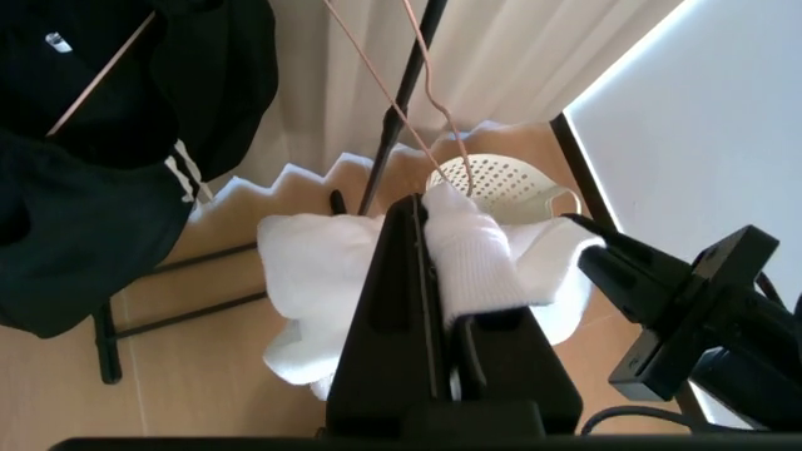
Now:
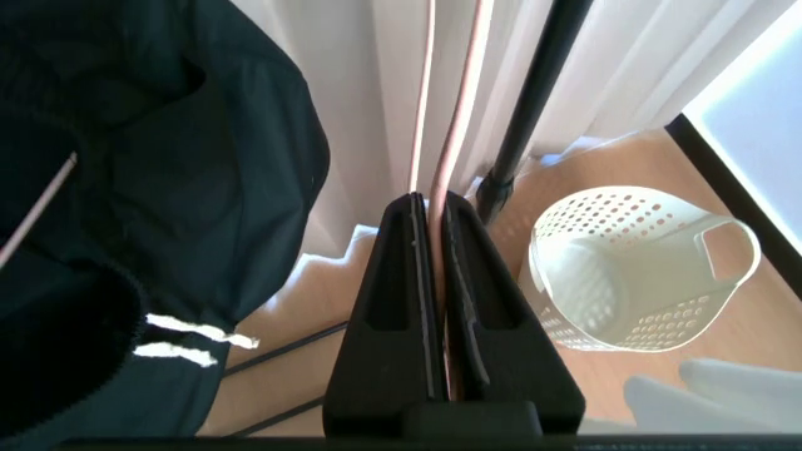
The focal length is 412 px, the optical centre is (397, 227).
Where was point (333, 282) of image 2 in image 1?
[259, 207]
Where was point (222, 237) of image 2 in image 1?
[204, 117]
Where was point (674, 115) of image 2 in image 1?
[557, 114]
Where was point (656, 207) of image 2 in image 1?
[524, 176]
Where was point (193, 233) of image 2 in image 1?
[189, 108]
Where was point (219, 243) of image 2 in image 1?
[202, 121]
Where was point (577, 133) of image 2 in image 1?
[483, 117]
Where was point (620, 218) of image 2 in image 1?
[500, 183]
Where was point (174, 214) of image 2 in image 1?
[181, 90]
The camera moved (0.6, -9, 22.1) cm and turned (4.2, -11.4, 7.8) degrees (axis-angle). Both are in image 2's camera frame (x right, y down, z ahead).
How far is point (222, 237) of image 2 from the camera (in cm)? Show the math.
Match in image 1: (204, 117)
Lens distortion: small
With the camera's turn undone = (204, 117) rotated by (-4.2, 11.4, -7.8) degrees = (289, 175)
Disparity in x = 289 - 222 = 67 px
Pixels from centre = 289 - 397 = -108 px
Depth = (focal length * move right - pixels from centre * move ahead) / disparity = (412 * 0.6 - (-108) * 22.1) / 67 = (247.2 - (-2386.8)) / 67 = 2634 / 67 = 39.3 cm
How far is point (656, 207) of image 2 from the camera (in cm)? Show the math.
Match in image 1: (524, 176)
Lens distortion: small
With the camera's turn undone = (524, 176) rotated by (-4.2, 11.4, -7.8) degrees = (612, 180)
Disparity in x = 612 - 656 = -44 px
Pixels from centre = 612 - 397 = 215 px
Depth = (focal length * move right - pixels from centre * move ahead) / disparity = (412 * 0.6 - 215 * 22.1) / (-44) = (247.2 - 4751.5) / (-44) = -4504.3 / (-44) = 102.4 cm
